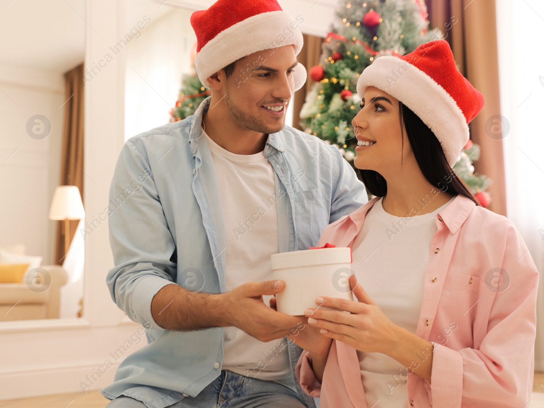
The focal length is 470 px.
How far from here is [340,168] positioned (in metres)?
1.76

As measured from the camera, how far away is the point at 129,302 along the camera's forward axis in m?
1.38

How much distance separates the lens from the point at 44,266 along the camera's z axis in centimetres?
330

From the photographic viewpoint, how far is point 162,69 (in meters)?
3.67

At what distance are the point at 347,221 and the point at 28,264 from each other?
265cm

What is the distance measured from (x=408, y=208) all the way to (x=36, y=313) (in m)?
2.82

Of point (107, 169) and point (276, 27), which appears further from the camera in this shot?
point (107, 169)

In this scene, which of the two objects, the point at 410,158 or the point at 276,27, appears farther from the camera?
the point at 276,27

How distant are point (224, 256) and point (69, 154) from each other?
7.70 ft

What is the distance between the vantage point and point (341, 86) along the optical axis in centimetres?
320

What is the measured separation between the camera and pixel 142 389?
135 cm

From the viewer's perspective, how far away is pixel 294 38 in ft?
5.36

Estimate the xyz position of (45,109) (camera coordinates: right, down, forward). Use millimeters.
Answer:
(-1619, -677, 3357)

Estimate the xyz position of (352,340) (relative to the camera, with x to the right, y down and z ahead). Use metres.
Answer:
(0.18, 0.30, 1.03)

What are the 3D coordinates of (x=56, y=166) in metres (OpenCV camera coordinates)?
(-1.55, -0.27, 3.36)

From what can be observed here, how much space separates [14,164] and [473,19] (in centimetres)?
367

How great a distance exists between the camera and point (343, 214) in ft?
5.64

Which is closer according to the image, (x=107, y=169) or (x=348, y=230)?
(x=348, y=230)

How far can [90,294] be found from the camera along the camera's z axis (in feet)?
10.9

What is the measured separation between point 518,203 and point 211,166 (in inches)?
113

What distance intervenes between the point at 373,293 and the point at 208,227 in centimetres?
55

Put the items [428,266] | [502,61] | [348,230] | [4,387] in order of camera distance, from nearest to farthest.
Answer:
[428,266]
[348,230]
[4,387]
[502,61]

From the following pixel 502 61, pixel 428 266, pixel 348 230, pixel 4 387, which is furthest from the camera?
pixel 502 61
